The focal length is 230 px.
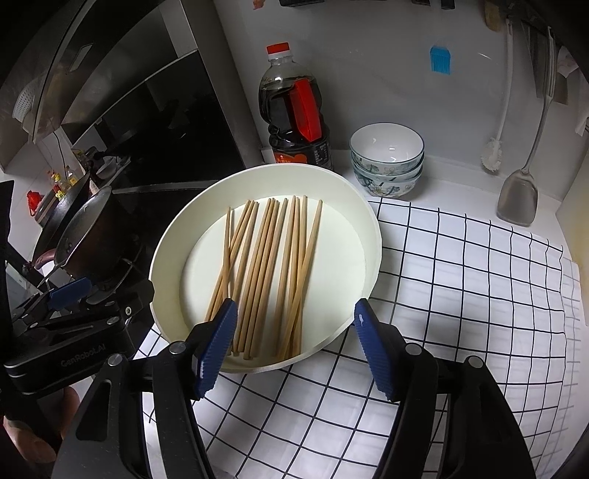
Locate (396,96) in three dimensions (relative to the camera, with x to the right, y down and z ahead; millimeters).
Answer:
(165, -252, 279)

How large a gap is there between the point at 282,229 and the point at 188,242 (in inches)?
5.95

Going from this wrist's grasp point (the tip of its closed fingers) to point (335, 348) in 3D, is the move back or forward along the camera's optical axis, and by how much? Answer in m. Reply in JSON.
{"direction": "forward", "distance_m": 0.108}

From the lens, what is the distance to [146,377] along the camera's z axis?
0.061 metres

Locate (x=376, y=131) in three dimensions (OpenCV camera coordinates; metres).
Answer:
(0.132, -0.196, 0.318)

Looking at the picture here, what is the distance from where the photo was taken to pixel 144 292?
12.9 cm

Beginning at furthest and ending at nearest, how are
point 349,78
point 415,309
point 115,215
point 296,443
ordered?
point 115,215 > point 349,78 > point 415,309 > point 296,443

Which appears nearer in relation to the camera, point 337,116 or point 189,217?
point 189,217

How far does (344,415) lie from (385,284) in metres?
0.165

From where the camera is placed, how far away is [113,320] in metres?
0.077

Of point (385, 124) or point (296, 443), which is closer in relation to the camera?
point (296, 443)

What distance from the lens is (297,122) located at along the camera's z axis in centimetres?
29.8

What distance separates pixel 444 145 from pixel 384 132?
0.122 m

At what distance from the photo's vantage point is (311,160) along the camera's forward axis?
332 millimetres

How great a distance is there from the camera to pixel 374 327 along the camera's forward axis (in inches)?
3.63

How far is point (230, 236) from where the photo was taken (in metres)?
0.337

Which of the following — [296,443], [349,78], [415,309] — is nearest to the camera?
[296,443]

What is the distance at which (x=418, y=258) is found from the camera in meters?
0.278

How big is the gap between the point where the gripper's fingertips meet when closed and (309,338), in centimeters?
11.5

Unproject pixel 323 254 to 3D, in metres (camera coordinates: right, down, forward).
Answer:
(0.035, 0.005, 0.286)

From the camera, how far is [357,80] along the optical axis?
283 mm

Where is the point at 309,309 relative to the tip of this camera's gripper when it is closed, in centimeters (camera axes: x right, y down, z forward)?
(1.4, 2.8, 11.9)

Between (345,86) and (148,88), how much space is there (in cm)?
38.0

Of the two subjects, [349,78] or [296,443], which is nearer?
[296,443]

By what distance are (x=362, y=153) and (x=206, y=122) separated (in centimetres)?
28.1

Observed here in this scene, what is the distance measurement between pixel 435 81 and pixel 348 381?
0.437m

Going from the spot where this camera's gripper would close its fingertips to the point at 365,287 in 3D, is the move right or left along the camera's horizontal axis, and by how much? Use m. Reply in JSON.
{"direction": "right", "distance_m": 0.071}
